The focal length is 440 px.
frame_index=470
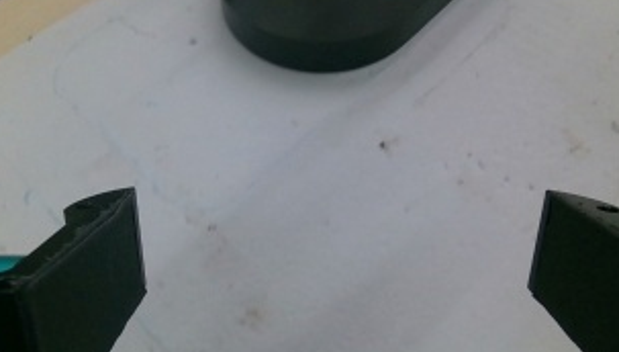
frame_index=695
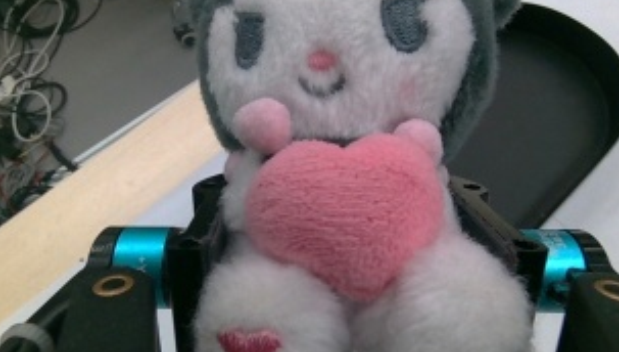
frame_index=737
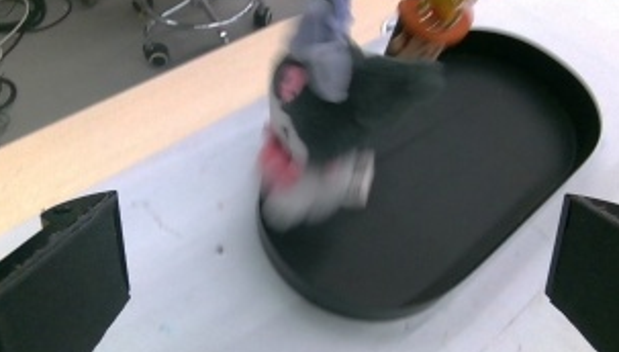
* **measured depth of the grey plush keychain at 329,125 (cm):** 22.8
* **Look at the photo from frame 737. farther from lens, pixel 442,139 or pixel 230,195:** pixel 442,139
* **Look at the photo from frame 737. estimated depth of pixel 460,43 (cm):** 40.4
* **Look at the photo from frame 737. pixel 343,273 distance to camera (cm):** 28.6
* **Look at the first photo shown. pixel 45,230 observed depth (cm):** 24.3
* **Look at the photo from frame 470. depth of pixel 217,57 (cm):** 30.5
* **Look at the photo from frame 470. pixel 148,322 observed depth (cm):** 22.0
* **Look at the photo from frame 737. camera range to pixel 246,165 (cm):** 32.3
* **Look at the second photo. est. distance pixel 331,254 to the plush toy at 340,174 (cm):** 1.2
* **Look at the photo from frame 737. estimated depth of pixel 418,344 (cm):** 26.8
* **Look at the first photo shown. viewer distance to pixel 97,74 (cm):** 29.7
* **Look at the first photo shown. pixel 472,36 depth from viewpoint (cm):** 31.7
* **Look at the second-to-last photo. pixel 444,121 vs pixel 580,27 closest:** pixel 444,121
